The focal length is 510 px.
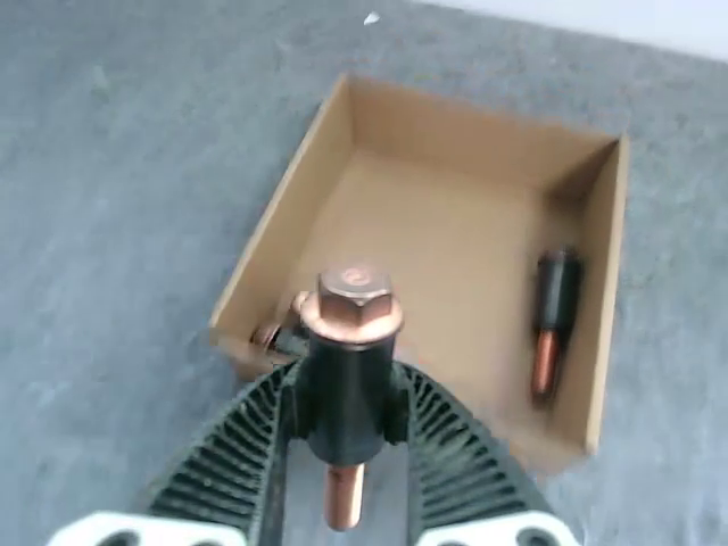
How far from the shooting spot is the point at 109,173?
1.027 ft

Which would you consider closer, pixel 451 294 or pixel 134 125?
pixel 451 294

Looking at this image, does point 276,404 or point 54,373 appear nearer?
point 276,404

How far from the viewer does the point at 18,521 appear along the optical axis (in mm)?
216

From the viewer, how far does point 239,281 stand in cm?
21.5

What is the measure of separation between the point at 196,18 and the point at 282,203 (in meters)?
0.240

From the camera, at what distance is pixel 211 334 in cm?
20.4

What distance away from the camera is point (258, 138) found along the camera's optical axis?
32.6 cm

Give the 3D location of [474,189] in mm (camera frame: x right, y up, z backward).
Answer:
(57, 49, -297)

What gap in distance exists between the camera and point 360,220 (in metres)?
0.288

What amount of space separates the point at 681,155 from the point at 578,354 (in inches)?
6.72

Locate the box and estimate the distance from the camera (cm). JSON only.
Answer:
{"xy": [455, 217], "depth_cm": 28.8}

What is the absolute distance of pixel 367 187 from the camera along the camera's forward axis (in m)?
0.299

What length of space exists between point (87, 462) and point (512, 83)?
326 millimetres

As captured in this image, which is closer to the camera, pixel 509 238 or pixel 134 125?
pixel 509 238

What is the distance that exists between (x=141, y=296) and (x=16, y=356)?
0.211 feet

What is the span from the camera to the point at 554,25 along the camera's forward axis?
1.220 feet

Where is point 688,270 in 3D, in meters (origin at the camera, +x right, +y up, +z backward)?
(0.164, 0.002, -0.271)
